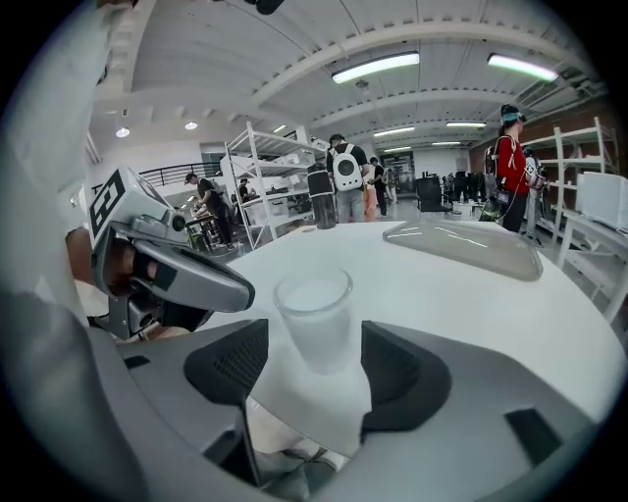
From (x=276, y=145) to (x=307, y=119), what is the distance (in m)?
2.02

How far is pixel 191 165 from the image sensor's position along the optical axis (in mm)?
5619

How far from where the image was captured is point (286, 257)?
40.8cm

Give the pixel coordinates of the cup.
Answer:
(314, 304)

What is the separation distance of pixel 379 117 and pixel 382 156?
7.911 feet

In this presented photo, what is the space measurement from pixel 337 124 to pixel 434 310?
5.12m

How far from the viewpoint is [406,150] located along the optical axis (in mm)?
4765

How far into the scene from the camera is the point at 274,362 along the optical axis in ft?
0.44

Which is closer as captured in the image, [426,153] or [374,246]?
[374,246]

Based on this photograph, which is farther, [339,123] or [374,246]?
[339,123]

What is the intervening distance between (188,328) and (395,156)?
23.780 ft

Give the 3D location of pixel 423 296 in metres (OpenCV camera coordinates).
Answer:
(0.151, 0.065, 0.171)

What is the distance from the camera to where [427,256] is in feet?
0.84

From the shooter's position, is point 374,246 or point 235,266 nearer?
point 374,246

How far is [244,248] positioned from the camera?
270.9 centimetres

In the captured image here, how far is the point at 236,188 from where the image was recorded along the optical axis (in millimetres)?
2008

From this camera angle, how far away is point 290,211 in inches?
97.69

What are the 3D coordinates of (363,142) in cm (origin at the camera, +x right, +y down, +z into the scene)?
(196.7, -417.6, 491.5)
